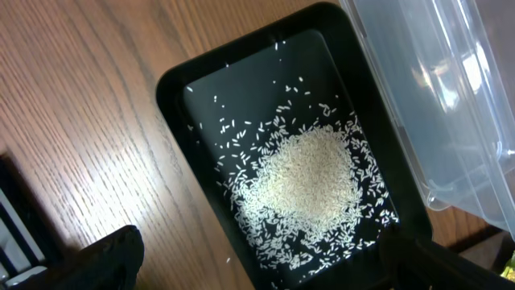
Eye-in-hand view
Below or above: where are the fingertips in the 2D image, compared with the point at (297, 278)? above
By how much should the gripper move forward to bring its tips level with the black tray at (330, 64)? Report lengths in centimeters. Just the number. 21.0
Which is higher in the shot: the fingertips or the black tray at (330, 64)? the black tray at (330, 64)
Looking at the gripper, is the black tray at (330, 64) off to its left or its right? right
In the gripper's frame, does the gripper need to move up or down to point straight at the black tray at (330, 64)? up
